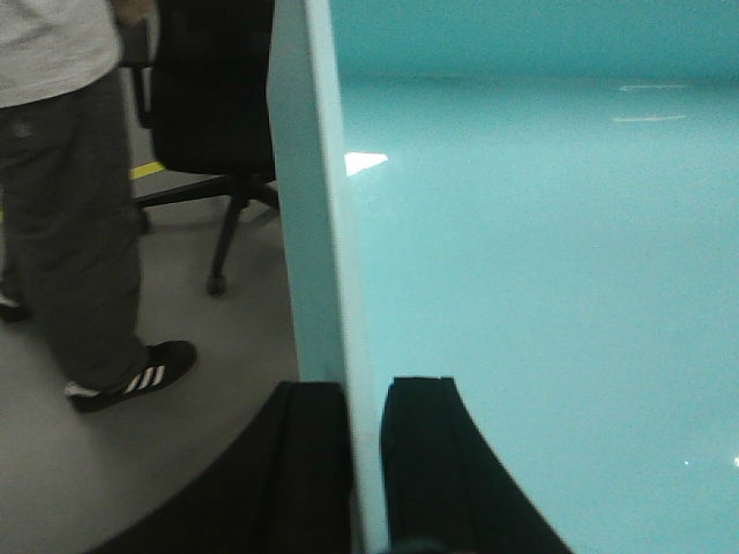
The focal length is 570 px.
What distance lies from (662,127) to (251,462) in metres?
0.24

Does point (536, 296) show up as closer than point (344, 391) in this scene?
No

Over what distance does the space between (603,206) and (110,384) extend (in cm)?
121.5

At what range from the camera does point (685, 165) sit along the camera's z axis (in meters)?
0.25

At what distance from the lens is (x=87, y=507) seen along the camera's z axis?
1.12 meters

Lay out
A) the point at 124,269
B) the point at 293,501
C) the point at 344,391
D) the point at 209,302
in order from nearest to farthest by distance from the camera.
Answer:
the point at 293,501 → the point at 344,391 → the point at 124,269 → the point at 209,302

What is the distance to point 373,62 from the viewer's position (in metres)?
0.23

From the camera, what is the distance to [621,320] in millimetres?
222

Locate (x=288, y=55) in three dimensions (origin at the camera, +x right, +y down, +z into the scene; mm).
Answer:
(-22, -63, 181)

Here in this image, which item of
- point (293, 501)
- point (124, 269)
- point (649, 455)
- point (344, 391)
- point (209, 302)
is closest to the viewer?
point (293, 501)

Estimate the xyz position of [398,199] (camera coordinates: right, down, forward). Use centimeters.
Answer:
(1.6, -2.1, 22.3)

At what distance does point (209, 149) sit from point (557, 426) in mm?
1369

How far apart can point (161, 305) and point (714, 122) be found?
1445mm

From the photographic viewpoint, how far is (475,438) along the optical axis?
3.54 inches

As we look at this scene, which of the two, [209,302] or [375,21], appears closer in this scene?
[375,21]

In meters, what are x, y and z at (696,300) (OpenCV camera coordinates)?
(0.138, 0.019, 0.235)

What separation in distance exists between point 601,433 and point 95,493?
3.875ft

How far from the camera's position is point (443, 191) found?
22.4 centimetres

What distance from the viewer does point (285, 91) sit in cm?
20.4

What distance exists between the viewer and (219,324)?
4.887 feet

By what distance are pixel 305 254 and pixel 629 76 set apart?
0.582ft

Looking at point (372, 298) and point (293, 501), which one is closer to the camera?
point (293, 501)

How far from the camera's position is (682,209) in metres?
0.24
